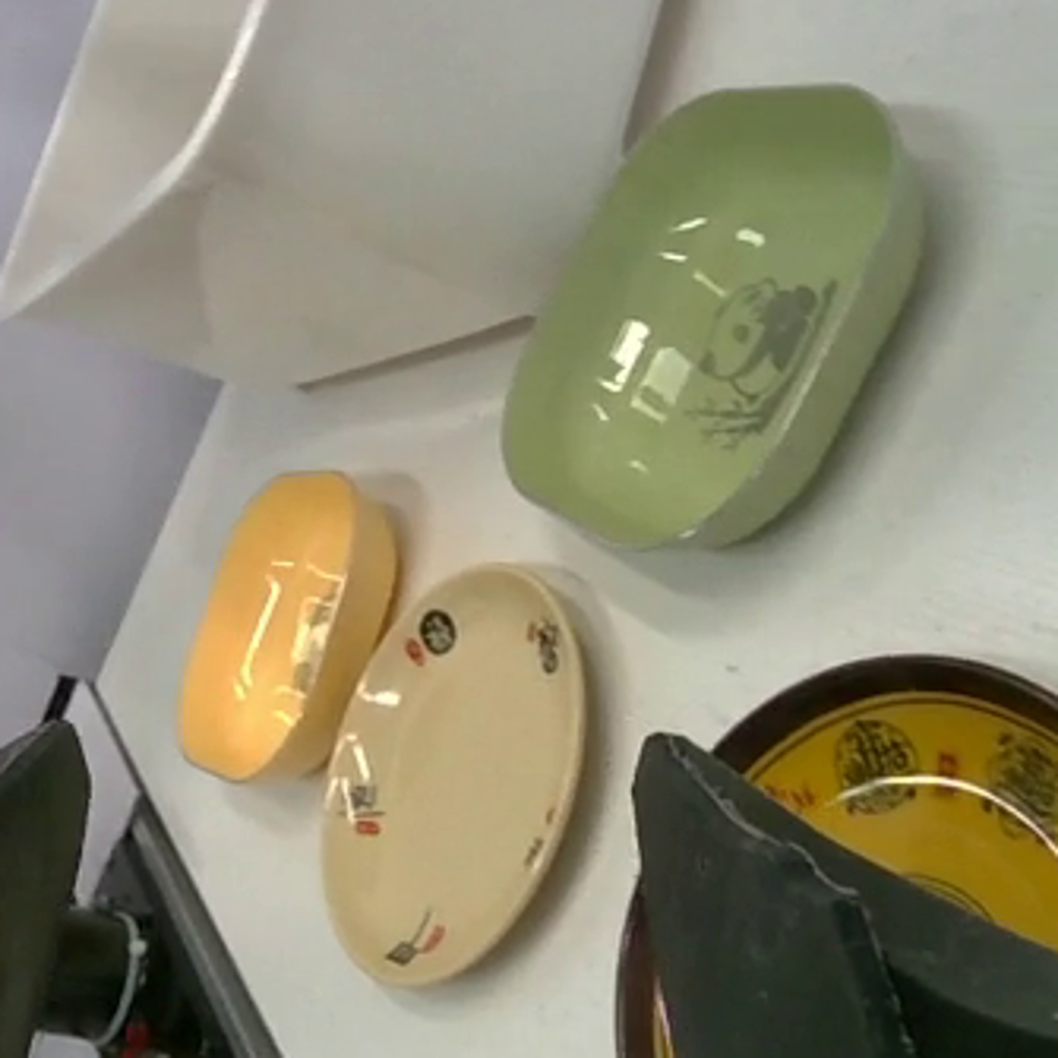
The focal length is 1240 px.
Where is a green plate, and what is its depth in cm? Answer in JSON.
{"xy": [721, 311], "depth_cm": 40.8}
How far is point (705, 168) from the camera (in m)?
0.406
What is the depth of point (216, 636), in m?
0.619
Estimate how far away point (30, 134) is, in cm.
77.2
